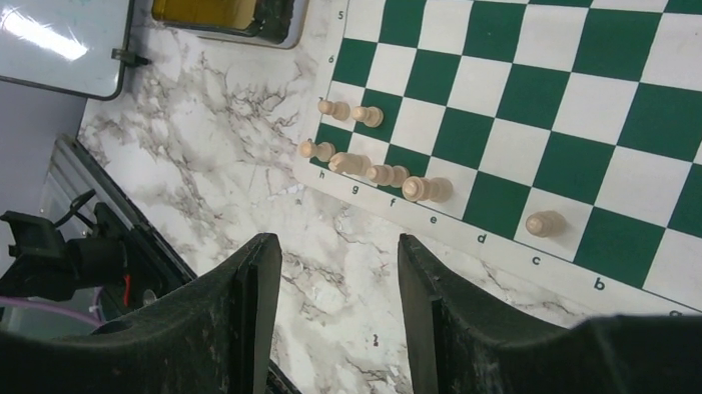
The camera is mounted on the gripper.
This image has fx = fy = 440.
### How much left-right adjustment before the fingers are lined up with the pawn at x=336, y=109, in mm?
7mm to the left

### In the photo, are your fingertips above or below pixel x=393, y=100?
Below

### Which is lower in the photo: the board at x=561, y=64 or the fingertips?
The fingertips

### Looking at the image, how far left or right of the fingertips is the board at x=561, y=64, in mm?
134mm to the right

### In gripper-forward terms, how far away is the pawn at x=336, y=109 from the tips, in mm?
Approximately 193mm

